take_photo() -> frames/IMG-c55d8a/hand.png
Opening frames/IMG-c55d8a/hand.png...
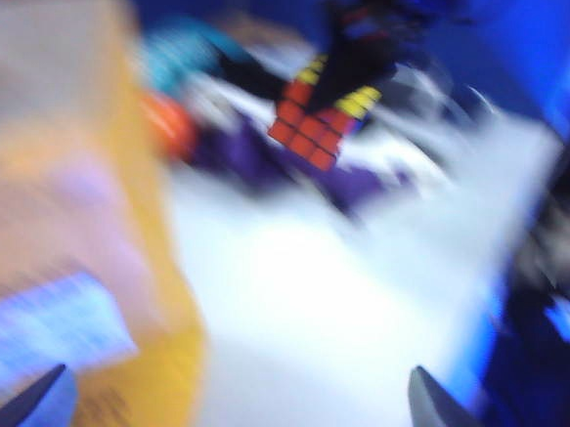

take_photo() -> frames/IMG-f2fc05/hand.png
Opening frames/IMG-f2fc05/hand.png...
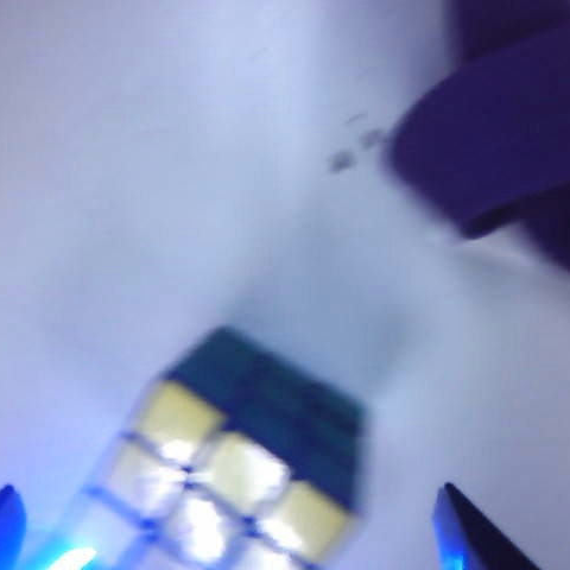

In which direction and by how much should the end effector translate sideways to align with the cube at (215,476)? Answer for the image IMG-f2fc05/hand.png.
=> left by 0.8 centimeters
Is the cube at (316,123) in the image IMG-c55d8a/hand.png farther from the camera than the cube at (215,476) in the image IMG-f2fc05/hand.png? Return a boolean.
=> true
